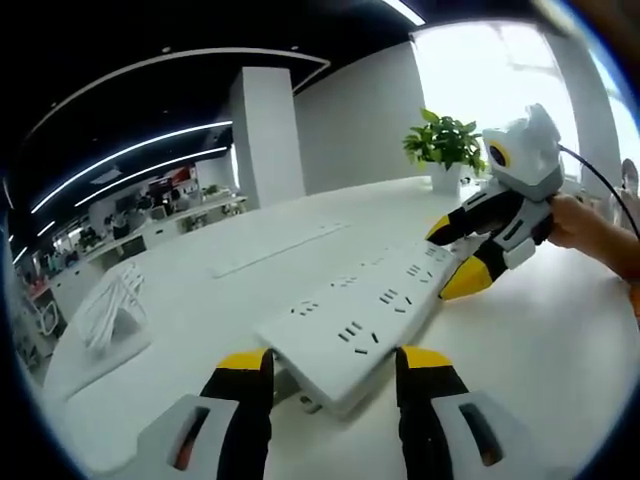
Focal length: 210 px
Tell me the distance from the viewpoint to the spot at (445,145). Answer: 0.67 meters.
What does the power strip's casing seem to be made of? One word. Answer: Plastic
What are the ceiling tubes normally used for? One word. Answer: Lighting
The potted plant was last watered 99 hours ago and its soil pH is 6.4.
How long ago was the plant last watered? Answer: The plant was last watered 99 hours ago.
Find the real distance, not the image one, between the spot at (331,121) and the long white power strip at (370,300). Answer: 3.40 meters.
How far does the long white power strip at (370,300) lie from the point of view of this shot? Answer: 0.14 meters.
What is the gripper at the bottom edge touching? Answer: It is gripping the near end of a white power strip.
